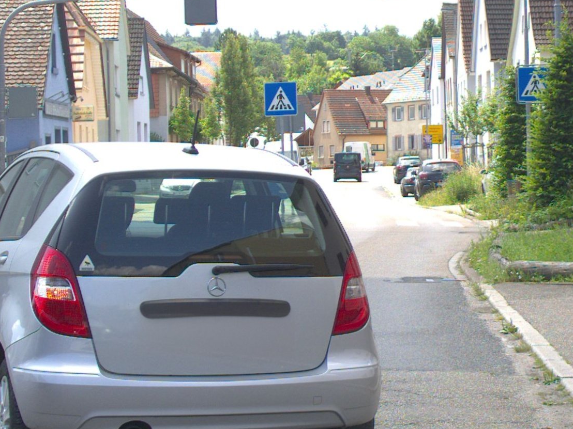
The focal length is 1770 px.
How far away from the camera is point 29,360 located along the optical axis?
777 centimetres

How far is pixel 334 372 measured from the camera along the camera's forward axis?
7.90 meters

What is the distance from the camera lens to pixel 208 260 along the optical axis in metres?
7.77

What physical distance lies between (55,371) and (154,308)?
0.50 m

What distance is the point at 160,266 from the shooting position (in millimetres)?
7803

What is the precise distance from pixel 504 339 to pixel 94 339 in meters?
7.86

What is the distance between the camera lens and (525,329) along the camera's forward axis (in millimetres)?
15557

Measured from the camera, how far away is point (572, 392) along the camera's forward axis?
1165cm

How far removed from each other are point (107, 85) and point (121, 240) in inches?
2239

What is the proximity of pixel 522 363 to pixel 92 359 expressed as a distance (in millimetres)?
6286

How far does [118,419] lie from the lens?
7.60m

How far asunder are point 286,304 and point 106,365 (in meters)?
0.86

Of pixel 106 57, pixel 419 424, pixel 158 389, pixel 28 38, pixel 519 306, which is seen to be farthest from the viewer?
pixel 106 57

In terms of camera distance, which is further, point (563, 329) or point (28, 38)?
point (28, 38)

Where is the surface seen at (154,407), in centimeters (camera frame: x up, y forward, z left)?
(-82, 764, 56)

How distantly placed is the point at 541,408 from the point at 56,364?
168 inches

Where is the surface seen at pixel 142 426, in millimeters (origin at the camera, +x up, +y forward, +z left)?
(-906, 7657, 618)

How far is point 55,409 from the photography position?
7607 mm

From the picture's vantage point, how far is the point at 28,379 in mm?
7746

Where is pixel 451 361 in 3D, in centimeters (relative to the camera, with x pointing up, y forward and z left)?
(-111, 1347, -125)

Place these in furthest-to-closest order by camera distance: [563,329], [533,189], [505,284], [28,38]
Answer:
[28,38]
[533,189]
[505,284]
[563,329]

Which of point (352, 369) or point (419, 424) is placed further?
point (419, 424)

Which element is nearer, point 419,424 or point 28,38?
point 419,424
